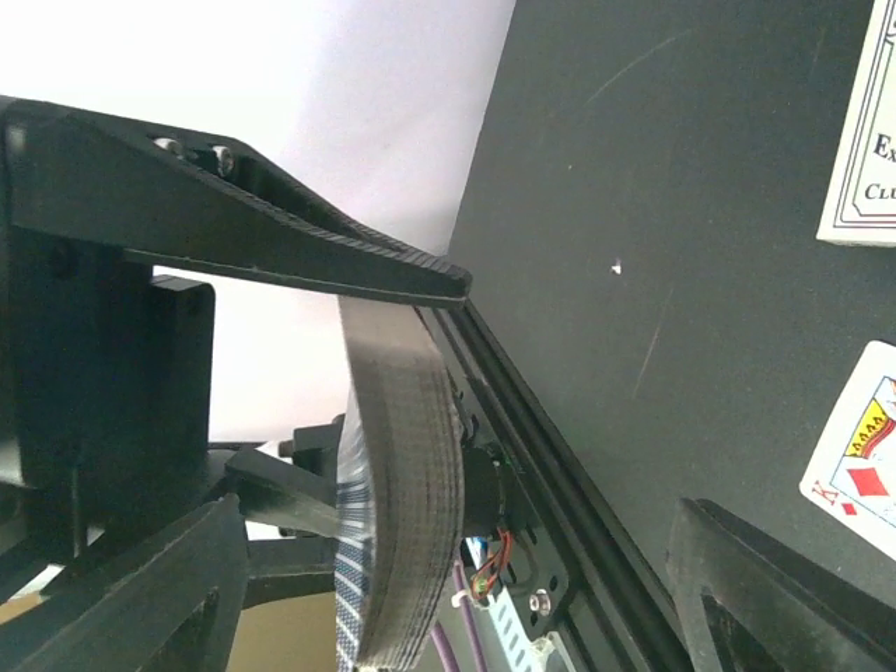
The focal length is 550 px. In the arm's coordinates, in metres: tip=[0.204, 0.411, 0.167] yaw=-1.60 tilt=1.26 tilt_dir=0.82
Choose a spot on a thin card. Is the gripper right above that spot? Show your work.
Thin card: pixel (850, 475)
Where the gripper would land: (458, 528)
Gap right in the image ≈ -0.032 m (measured in the arm's xy plane; from this camera angle, the point appears right of the landing spot)
Gap up in the image ≈ 0.007 m
Image right, in the arm's axes = (cos(yaw), sin(yaw)) = (cos(-1.60), sin(-1.60)) = (-0.029, -1.000)
Image up, in the arm's axes = (-sin(yaw), cos(yaw)) = (1.000, -0.029)
Move = gap right × image right + gap up × image up = -0.032 × (-0.029, -1.000) + 0.007 × (1.000, -0.029) = (0.008, 0.032) m
Goal = tip + move = (0.204, 0.411) + (0.008, 0.032) = (0.212, 0.443) m
Length of the move = √(0.008² + 0.032²) = 0.033 m
Lined up (within 0.02 m)? 0.033 ≥ 0.02, so no
